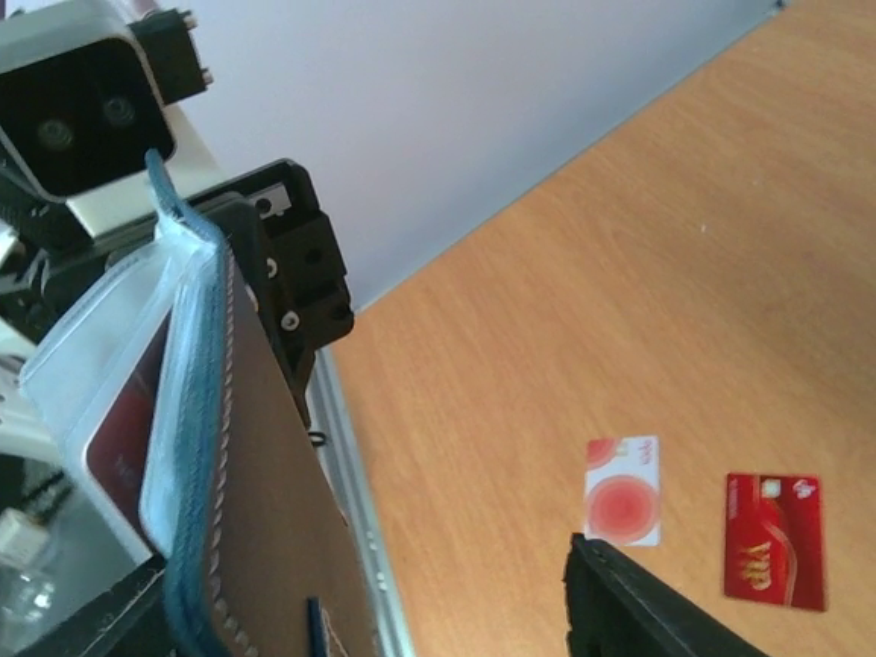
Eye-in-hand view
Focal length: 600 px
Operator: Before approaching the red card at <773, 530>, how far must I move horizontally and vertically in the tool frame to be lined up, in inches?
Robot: Shift 9.7 inches to the right and 7.5 inches down.
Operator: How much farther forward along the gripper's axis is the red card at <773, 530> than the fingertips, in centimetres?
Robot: 22.4 centimetres from the fingertips.
